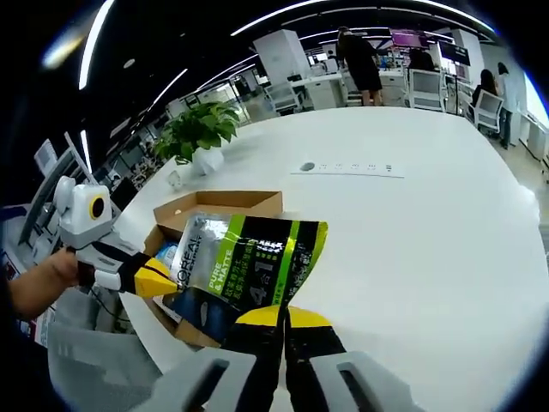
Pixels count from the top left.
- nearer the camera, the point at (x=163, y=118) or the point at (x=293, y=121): the point at (x=293, y=121)
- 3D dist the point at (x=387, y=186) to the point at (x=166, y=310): 47.5 cm
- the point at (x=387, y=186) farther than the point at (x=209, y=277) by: 18.4 cm
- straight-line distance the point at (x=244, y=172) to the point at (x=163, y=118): 678.1 cm
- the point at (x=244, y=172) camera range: 58.6 cm
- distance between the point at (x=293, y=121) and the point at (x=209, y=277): 89.6 cm
